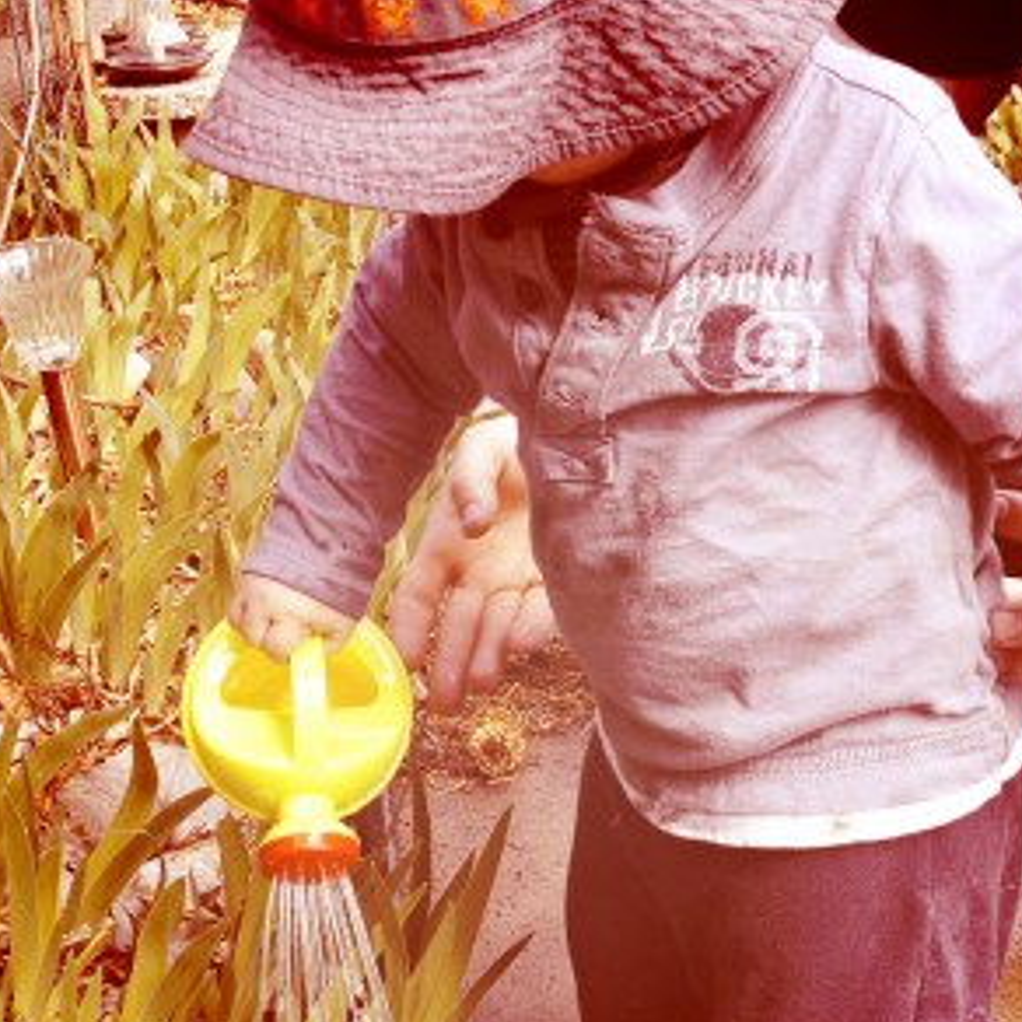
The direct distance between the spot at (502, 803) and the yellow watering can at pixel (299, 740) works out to 64cm.
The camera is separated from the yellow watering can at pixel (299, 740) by 125cm.
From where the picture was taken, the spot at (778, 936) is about 130cm away.
